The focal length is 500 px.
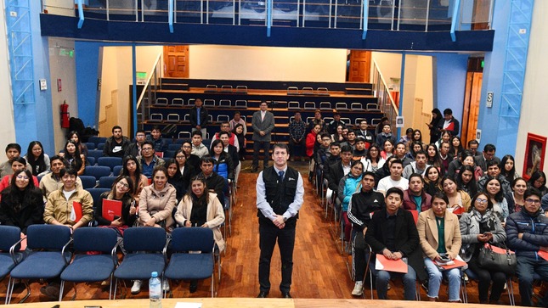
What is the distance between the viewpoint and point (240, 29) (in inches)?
461

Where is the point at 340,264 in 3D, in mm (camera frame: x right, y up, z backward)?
(950, -1584, -7168)

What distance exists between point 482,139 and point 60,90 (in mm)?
10096

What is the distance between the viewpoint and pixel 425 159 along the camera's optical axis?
8070mm

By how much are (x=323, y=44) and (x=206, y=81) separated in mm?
6610

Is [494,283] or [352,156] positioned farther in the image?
[352,156]

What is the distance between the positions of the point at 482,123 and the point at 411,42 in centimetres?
252

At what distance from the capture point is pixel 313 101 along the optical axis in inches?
631

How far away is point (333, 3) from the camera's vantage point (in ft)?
40.4

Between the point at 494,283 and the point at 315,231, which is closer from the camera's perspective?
the point at 494,283

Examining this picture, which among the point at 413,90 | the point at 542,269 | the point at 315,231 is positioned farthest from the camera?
the point at 413,90

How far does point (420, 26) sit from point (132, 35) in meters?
6.88

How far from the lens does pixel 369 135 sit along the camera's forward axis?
39.8 feet

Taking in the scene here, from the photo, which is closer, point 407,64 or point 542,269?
point 542,269

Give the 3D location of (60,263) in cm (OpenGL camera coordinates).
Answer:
(-240, -123, -562)

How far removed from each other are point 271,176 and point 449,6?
27.5 ft

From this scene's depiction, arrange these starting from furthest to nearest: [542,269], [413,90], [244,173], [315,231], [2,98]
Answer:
[413,90], [244,173], [2,98], [315,231], [542,269]

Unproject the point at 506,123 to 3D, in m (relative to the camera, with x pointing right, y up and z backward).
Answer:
(5.08, 0.67, -10.91)

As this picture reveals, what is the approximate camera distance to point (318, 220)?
9.11m

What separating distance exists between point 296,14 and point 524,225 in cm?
791

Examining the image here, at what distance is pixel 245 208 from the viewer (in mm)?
9719

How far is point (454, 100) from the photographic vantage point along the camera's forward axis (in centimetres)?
1448

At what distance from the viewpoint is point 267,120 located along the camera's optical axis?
12.4 meters
